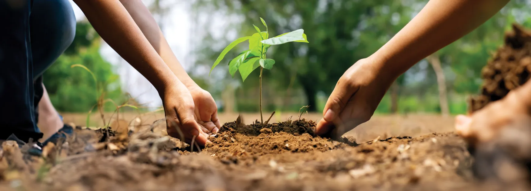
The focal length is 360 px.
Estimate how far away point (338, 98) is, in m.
0.571
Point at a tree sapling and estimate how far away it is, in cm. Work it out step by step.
Pixel: (257, 53)
Edge pixels: (208, 74), (302, 29)
Apparent size = √((302 - 208)² + (74 - 29)²) = 104 px
Physical size ≈ 16.0 cm
Distance = focal length × physical size / apparent size = 360 × 16.0 / 104 = 55.4 cm
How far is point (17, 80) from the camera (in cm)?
63.8
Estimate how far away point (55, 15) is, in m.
0.747
